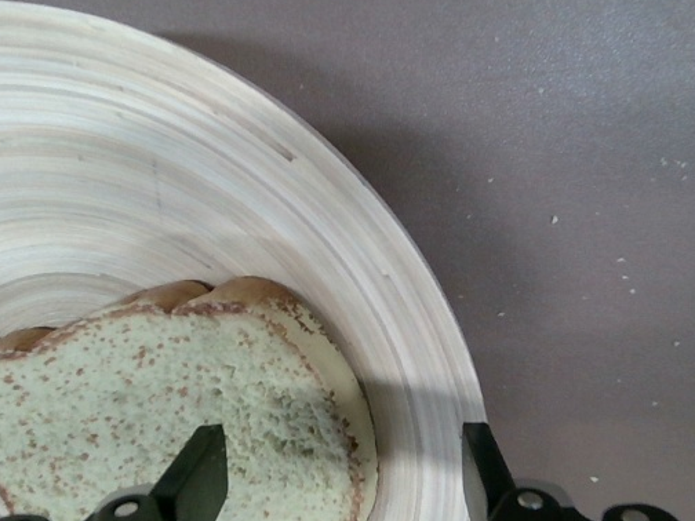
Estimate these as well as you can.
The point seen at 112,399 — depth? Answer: about 18.2 cm
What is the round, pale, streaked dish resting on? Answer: It is resting on a greyish tabletop.
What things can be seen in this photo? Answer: Bread, a round plate, a greyish table with crumbs, and two black gripper fingers.
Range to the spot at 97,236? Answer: about 18.7 cm
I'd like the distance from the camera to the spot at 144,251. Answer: about 18.7 cm
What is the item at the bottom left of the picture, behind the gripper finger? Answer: A slice of bread
